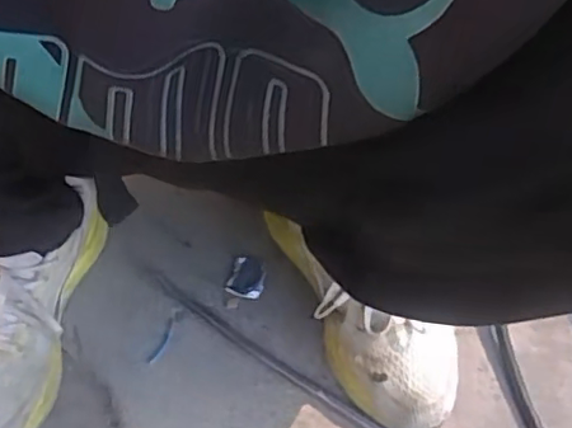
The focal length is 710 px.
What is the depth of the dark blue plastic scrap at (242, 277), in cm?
66.2
